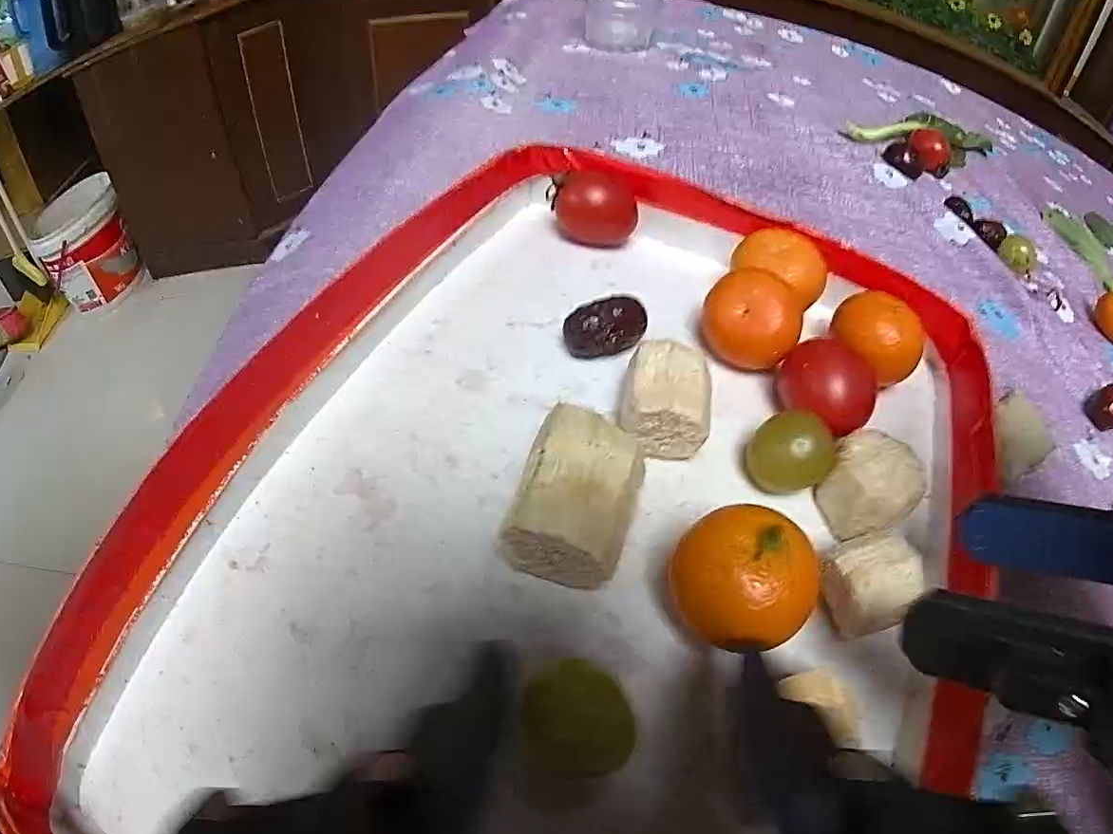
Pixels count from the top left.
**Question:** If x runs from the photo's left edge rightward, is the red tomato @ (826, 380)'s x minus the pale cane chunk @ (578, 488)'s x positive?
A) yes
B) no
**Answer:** A) yes

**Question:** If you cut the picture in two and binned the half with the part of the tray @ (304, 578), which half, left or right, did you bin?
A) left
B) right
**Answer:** A) left

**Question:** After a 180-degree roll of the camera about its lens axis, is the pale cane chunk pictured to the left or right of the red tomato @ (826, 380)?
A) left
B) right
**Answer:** B) right

